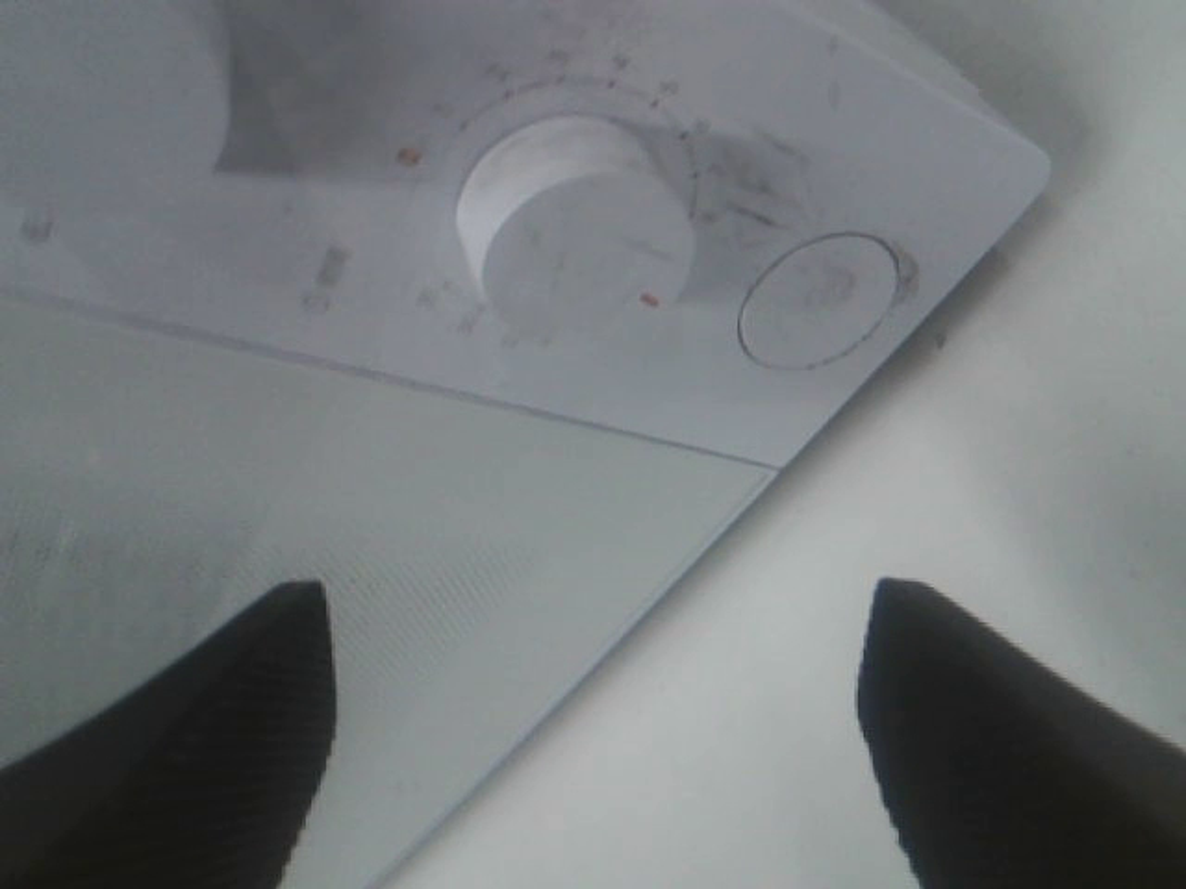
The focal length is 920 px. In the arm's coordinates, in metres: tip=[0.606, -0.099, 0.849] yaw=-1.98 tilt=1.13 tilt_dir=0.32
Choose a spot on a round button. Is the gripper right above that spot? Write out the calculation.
Round button: pixel (825, 295)
Where the gripper would land: (1054, 693)
Gap right in the picture ≈ -0.008 m
Gap up in the picture ≈ 0.076 m
Picture right, in the arm's axes = (cos(yaw), sin(yaw)) = (cos(-1.98), sin(-1.98)) = (-0.398, -0.917)
Picture up, in the arm's axes = (-sin(yaw), cos(yaw)) = (0.917, -0.398)
Move = gap right × picture right + gap up × picture up = -0.008 × (-0.398, -0.917) + 0.076 × (0.917, -0.398) = (0.073, -0.023) m
New position = tip + move = (0.606, -0.099) + (0.073, -0.023) = (0.679, -0.122) m
Distance to move = √(0.073² + (-0.023)²) = 0.077 m
Lined up (within 0.02 m)? 0.077 ≥ 0.02, so no
